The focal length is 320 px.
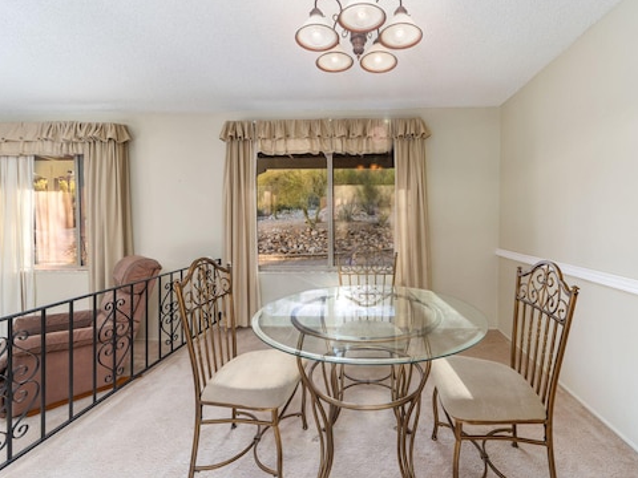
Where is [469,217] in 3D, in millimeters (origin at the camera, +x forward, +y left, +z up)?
(3308, -1654, 240)

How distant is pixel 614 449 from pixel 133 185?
15.2ft

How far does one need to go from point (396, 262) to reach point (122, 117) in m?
3.40

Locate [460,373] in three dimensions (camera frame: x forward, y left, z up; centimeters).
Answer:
(148, -69, -65)

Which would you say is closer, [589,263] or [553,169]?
[589,263]

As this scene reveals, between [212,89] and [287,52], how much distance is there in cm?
106

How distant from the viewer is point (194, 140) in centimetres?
377

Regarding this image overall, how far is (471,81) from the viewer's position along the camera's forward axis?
2.66 m

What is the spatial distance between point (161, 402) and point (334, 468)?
135 cm

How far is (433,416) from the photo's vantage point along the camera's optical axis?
73.6 inches

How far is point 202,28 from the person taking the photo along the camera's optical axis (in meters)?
2.13

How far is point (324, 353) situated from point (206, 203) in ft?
9.49

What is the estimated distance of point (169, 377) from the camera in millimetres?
2723

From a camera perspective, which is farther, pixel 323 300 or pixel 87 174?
pixel 87 174

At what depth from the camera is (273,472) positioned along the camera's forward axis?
1.56 meters

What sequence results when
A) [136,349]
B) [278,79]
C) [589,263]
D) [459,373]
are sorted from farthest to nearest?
[136,349] → [278,79] → [589,263] → [459,373]

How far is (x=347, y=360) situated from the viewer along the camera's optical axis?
49.6 inches

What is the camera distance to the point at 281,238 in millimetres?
3737

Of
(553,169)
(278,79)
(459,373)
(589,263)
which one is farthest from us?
(278,79)

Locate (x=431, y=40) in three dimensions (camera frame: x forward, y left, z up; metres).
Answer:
(2.08, -0.77, 1.35)

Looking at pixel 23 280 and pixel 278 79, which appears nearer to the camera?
pixel 278 79

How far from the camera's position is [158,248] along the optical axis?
390 cm

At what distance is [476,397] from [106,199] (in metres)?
3.93
